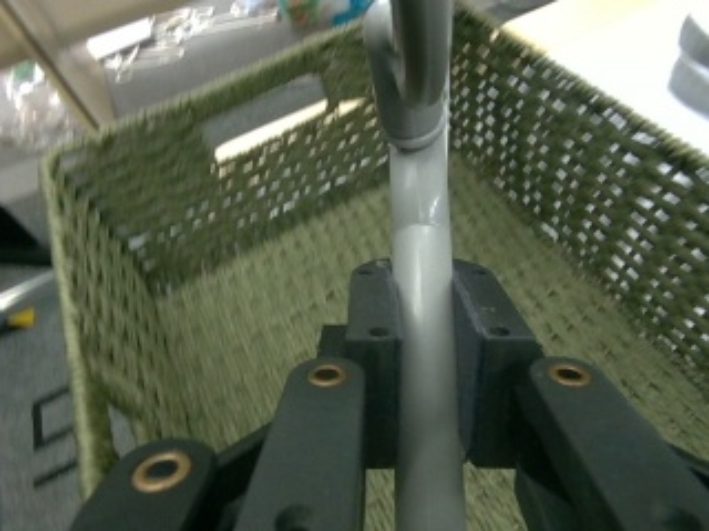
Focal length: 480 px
Operator: the point at 114,40 further from lens than the point at 78,222
[A] No
[B] Yes
Robot: B
Operator: i need the depth for the point at 532,244
[A] 152 mm
[B] 308 mm
[C] 75 mm
Robot: B
Operator: What's the distance to the point at 574,299 from the camera position?
[A] 280 mm
[B] 137 mm
Robot: A
Operator: The point at 346,200 — depth?
[A] 360 mm
[B] 651 mm
[C] 1177 mm
Robot: A
Operator: what is distance of the point at 694,313 to the camera
[A] 221 mm
[B] 68 mm
[C] 149 mm
[D] 101 mm
Robot: A
Operator: Say whether the point at 661,167 is located less than 91 mm from the camera that shot this.
[A] No
[B] Yes
Robot: A
Operator: What distance is there between the point at 346,200 and the point at 114,40?
[A] 4882 mm
[B] 10611 mm
[C] 23064 mm
[D] 2246 mm
Robot: D
